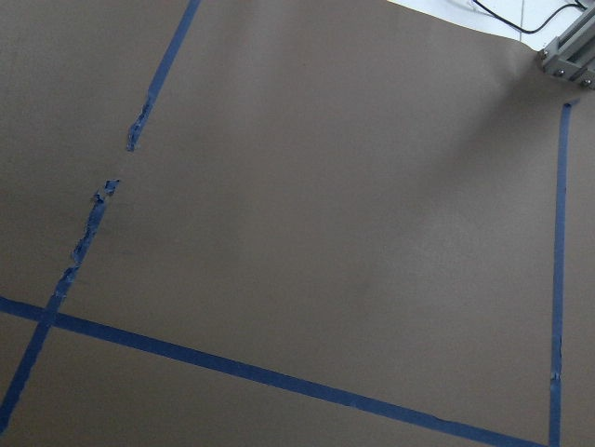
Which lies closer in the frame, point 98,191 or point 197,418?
point 197,418

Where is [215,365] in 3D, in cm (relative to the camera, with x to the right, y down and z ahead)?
(-6.1, 10.3, 31.9)

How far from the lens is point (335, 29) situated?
0.44 m

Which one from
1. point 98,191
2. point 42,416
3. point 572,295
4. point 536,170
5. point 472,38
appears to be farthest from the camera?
point 472,38

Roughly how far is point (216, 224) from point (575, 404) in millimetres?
330

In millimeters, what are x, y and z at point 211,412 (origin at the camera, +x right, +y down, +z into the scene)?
(-62, 132, 308)

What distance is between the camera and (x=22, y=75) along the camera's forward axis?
0.37 metres

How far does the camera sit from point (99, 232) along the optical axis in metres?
0.34

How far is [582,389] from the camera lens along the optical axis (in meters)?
0.36

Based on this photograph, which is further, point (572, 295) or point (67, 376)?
point (572, 295)

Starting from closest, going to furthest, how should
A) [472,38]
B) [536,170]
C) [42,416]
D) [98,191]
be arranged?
[42,416], [98,191], [536,170], [472,38]

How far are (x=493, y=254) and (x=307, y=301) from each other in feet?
0.58

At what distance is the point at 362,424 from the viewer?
0.32 metres

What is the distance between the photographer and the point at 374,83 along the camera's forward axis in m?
0.43

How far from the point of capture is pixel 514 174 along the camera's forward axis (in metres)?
0.42

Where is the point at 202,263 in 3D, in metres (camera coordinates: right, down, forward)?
(-0.076, 0.029, 0.342)

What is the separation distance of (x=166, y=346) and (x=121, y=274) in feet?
0.21

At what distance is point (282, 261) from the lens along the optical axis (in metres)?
0.35

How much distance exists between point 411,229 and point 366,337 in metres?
0.10

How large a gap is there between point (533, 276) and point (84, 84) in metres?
0.43

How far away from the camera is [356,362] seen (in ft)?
1.10

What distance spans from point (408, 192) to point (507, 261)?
10.7 centimetres

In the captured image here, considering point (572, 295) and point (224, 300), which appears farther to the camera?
point (572, 295)
